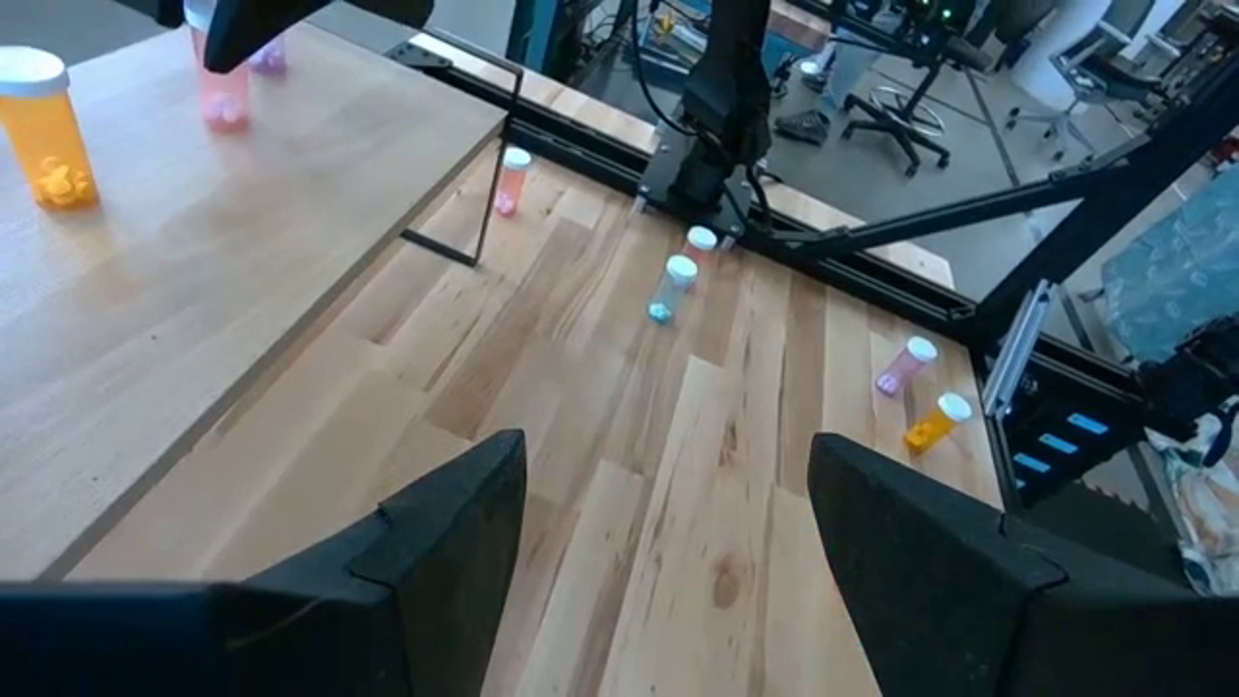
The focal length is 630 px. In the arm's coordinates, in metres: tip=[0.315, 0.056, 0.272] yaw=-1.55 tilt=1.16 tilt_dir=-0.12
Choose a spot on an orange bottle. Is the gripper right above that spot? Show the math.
Orange bottle: at (35, 109)
Spot straight below the gripper: below the image
Offset right in the image ≈ -0.227 m
Offset up in the image ≈ 0.178 m
Image right, in the arm's axes = (cos(yaw), sin(yaw)) = (cos(-1.55), sin(-1.55)) = (0.021, -1.000)
Image up, in the arm's axes = (-sin(yaw), cos(yaw)) = (1.000, 0.021)
Move = offset right × image right + offset up × image up = -0.227 × (0.021, -1.000) + 0.178 × (1.000, 0.021) = (0.173, 0.231) m
Target = tip + move = (0.315, 0.056) + (0.173, 0.231) = (0.488, 0.287) m
Length of the move = √(0.173² + 0.231²) = 0.289 m
Lined up (within 0.02 m)? 0.289 ≥ 0.02, so no
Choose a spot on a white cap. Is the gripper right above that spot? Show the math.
White cap: at (31, 68)
Spot straight below the gripper: below the image
Offset right in the image ≈ -0.228 m
Offset up in the image ≈ 0.184 m
Image right, in the arm's axes = (cos(yaw), sin(yaw)) = (cos(-1.55), sin(-1.55)) = (0.021, -1.000)
Image up, in the arm's axes = (-sin(yaw), cos(yaw)) = (1.000, 0.021)
Move = offset right × image right + offset up × image up = -0.228 × (0.021, -1.000) + 0.184 × (1.000, 0.021) = (0.179, 0.232) m
Target = tip + move = (0.315, 0.056) + (0.179, 0.232) = (0.494, 0.288) m
Length of the move = √(0.179² + 0.232²) = 0.293 m
Lined up (within 0.02 m)? 0.293 ≥ 0.02, so no
